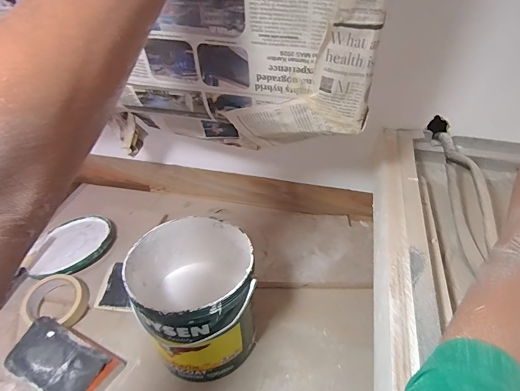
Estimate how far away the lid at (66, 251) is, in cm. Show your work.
Edge pixels: (27, 269), (115, 230)
Physical size ~ 19.1 cm
Apparent size = sqrt((115 - 27)**2 + (269 - 230)**2) = 96 px
Focal length ~ 350 px
Depth = focal length * physical size / apparent size = 350 * 19.1 / 96 = 69.6 cm
